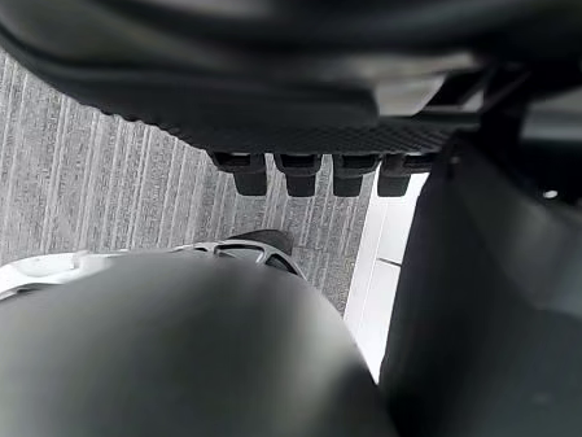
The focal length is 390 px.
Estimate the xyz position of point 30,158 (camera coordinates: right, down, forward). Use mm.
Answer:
(-363, -82, 569)

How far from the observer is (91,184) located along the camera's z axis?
57.7 centimetres

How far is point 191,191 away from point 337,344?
0.534 meters

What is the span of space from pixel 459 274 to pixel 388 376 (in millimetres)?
29

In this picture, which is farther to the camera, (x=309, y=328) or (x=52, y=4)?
(x=309, y=328)

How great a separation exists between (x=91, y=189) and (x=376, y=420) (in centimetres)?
59.7

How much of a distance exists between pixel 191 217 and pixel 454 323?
22.31 inches

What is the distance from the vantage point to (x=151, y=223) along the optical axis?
58.7 centimetres

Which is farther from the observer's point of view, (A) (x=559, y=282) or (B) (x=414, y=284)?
(B) (x=414, y=284)

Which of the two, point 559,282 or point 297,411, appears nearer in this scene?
point 559,282

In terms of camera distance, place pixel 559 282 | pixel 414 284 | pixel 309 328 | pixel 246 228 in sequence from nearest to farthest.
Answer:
pixel 559 282 < pixel 414 284 < pixel 309 328 < pixel 246 228

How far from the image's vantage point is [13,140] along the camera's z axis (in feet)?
1.856

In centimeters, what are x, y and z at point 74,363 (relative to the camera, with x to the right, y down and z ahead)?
(-3.7, 2.5, 6.6)

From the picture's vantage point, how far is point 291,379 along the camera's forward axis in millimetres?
72

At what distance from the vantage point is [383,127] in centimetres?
6.6

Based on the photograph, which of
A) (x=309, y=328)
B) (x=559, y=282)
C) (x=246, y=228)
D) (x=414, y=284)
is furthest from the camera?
(x=246, y=228)

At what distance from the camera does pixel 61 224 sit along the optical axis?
1.895ft

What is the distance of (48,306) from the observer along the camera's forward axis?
7.9 centimetres

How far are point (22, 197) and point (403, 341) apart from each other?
64.6 centimetres

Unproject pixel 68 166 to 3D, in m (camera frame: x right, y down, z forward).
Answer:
(-0.314, -0.072, 0.573)

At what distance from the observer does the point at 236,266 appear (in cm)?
10.1

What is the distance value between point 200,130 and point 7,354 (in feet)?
0.169

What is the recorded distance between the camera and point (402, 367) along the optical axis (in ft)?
0.211
